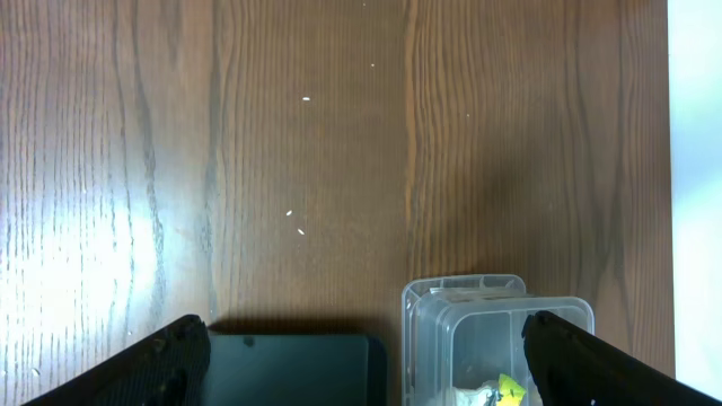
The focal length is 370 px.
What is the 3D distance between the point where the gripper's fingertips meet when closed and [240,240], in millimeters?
280

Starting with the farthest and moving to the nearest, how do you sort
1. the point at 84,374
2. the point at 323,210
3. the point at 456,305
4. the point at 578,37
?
1. the point at 578,37
2. the point at 323,210
3. the point at 456,305
4. the point at 84,374

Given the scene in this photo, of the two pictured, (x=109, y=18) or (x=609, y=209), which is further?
(x=609, y=209)

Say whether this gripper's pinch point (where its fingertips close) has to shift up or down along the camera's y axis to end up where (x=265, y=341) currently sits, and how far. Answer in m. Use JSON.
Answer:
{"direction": "down", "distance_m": 0.095}

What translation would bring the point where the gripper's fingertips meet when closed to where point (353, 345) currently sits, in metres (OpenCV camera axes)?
(-0.010, 0.106, 0.265)

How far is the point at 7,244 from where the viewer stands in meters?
0.309

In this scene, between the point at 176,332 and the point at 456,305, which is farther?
the point at 456,305

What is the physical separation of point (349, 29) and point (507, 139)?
0.210 metres

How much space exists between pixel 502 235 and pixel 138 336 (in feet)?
1.240

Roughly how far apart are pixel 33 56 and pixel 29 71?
0.044 ft

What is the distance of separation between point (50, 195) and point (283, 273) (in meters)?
0.214

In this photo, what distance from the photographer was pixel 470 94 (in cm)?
40.6

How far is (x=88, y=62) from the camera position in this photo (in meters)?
0.326

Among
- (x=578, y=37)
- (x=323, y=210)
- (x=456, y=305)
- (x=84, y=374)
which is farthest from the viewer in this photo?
(x=578, y=37)

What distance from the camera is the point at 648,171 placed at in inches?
17.89

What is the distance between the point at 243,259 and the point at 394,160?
0.593 feet

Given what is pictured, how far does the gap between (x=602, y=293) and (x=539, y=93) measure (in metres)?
0.251

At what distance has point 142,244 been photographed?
331 mm

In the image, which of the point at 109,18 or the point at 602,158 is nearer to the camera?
the point at 109,18

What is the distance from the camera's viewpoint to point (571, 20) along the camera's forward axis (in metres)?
0.437

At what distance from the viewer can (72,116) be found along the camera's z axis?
322 mm

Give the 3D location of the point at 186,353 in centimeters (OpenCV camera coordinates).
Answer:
(-4.2, 3.5, 8.5)

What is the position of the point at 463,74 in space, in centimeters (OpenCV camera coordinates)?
(10.9, -14.3, 40.5)

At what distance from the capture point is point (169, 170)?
33.8cm

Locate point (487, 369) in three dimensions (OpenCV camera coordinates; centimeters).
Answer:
(13.3, 17.9, 39.5)

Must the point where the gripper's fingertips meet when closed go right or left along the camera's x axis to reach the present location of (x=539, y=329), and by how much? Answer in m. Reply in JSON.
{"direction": "right", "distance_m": 0.043}

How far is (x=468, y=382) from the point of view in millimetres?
386
